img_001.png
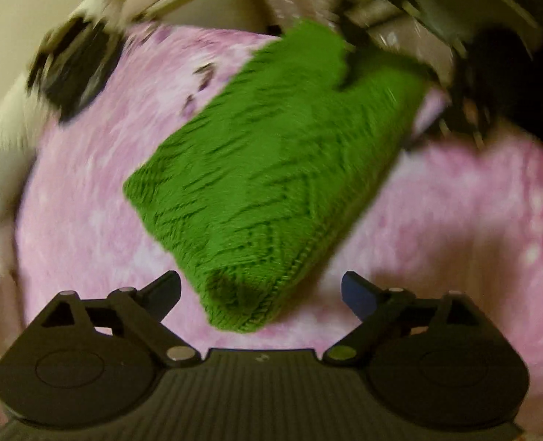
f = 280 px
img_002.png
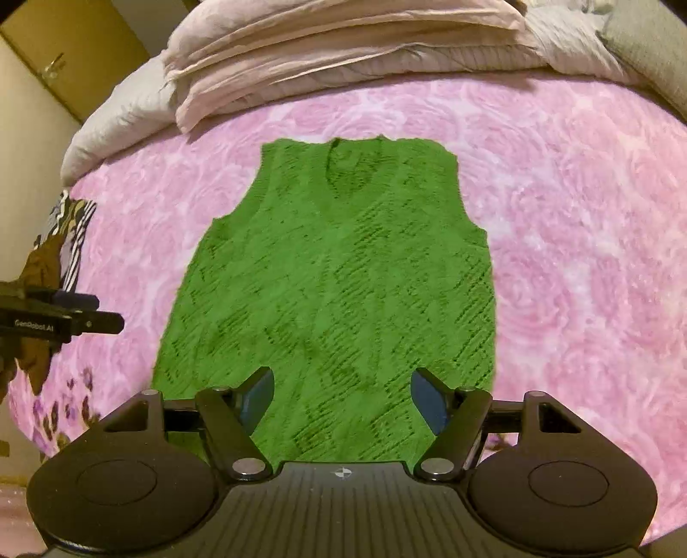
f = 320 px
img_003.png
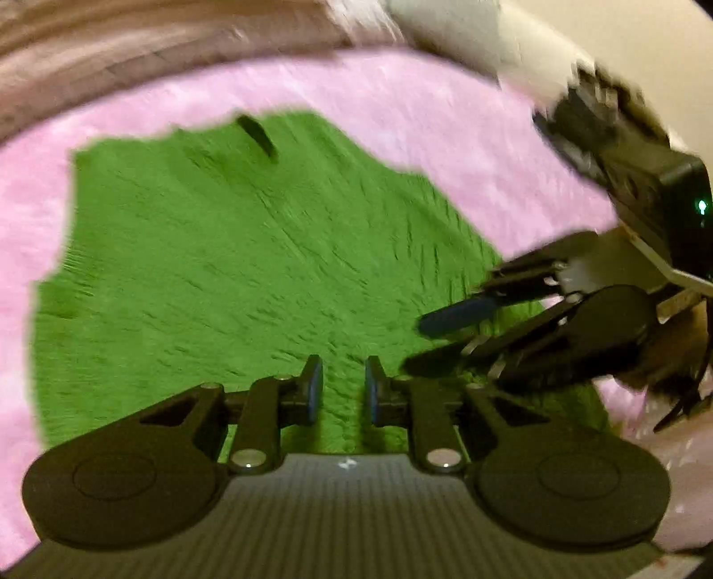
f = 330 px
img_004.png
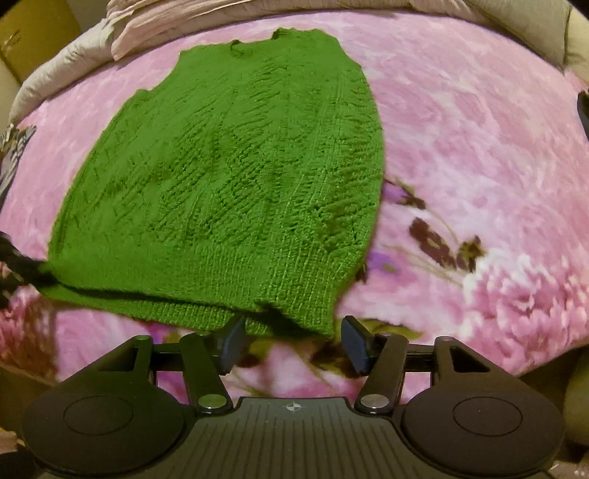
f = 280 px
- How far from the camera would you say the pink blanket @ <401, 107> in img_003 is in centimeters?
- 50.6cm.
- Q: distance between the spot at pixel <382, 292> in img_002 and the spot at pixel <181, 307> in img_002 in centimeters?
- 28.0cm.
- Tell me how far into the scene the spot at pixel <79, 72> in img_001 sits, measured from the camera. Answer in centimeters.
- 57.4cm.
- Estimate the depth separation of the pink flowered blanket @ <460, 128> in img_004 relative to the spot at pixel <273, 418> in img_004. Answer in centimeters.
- 21.3cm.
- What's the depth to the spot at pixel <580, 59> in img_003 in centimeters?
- 69.7cm.
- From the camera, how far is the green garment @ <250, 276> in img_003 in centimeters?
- 22.3cm.
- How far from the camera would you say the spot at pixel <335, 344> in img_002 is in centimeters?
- 33.9cm.
